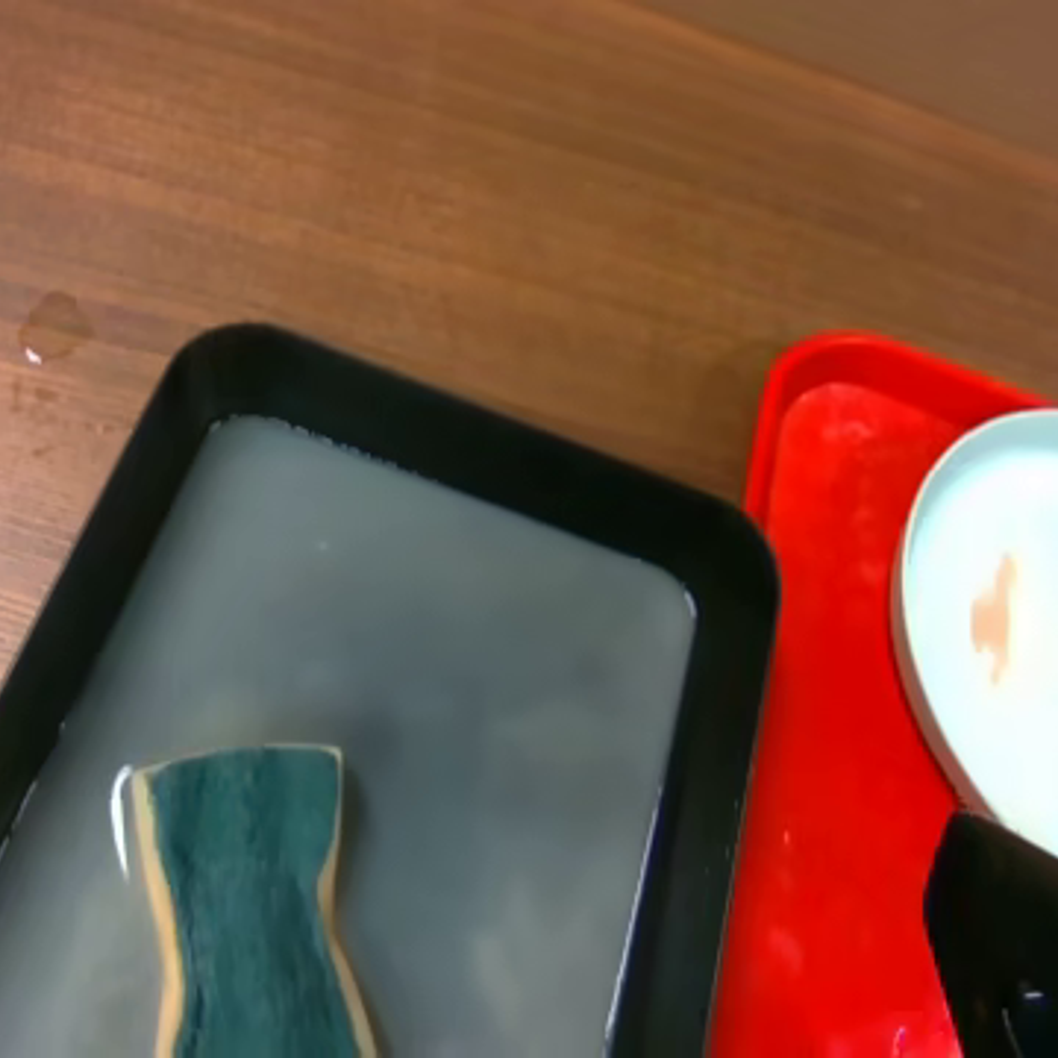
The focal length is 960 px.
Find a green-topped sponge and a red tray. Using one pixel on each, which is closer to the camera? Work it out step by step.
Green-topped sponge: at (239, 806), depth ≈ 23.4 cm
Red tray: at (827, 994), depth ≈ 27.4 cm
Depths: 23.4 < 27.4
Answer: green-topped sponge
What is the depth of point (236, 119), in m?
0.358
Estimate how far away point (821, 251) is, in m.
0.394
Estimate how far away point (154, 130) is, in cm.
34.8
